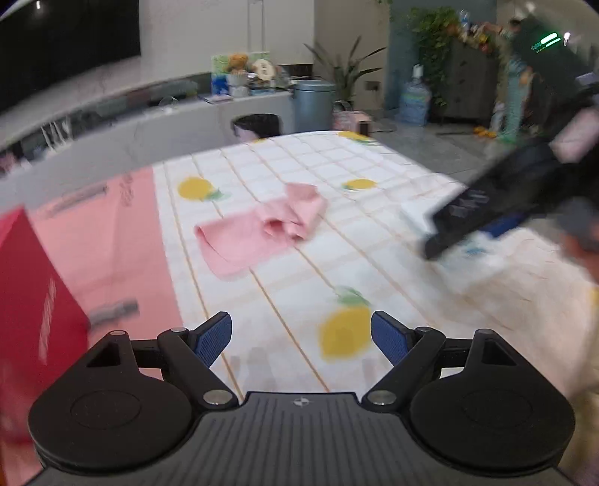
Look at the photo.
### Is the point at (416, 213) more than 40 cm from where the picture was taken? Yes or no?
No

### Please report the distance between the lens and point (195, 107).
132 cm

### Is it point (224, 245) or point (140, 107) that's farther from the camera?
Point (140, 107)

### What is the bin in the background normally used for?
It is normally used for holding rubbish.

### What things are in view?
A pink cloth, a patterned tablecloth, a red object at the left edge, black grippers, a bin, a large water bottle and plants are in view.

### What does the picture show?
A black gripper faces a table with a crumpled pink cloth on a white checked tablecloth printed with yellow fruit, while another robot arm reaches in from the right.

